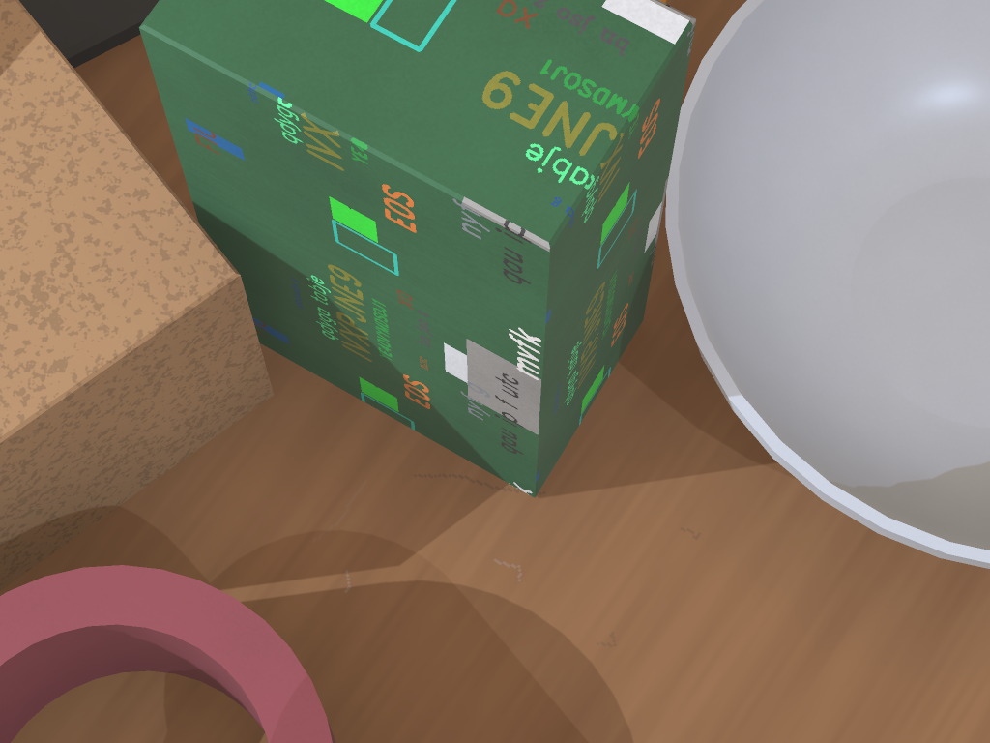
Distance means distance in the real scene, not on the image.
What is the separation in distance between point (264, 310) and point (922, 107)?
187 millimetres

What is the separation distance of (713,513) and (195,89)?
7.49 inches

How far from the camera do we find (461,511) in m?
0.550

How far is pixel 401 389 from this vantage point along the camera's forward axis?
1.745 feet

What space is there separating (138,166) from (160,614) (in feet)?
0.338

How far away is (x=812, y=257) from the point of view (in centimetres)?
56.8

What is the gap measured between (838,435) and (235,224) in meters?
0.163

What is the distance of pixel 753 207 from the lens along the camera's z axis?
0.559m

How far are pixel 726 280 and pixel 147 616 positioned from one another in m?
0.169

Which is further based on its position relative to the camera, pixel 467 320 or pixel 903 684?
pixel 903 684

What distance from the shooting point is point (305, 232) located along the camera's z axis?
470mm

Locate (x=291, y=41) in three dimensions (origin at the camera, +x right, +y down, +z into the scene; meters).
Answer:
(-0.040, -0.064, 0.417)

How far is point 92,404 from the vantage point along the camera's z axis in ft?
1.602

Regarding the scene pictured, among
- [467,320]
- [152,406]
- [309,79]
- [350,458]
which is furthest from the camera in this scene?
[350,458]

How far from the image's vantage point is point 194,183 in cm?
48.2

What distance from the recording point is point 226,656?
48.8 cm

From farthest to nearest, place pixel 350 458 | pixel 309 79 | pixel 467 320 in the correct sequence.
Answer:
pixel 350 458 > pixel 467 320 > pixel 309 79

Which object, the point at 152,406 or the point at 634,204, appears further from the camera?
the point at 152,406

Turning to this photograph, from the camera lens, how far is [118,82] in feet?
1.946

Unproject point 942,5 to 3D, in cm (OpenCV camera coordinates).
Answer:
(11.8, -9.7, 56.8)

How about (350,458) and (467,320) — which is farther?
(350,458)

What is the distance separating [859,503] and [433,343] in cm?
10.4

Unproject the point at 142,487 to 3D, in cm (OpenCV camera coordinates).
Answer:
(-9.0, 3.0, 55.0)
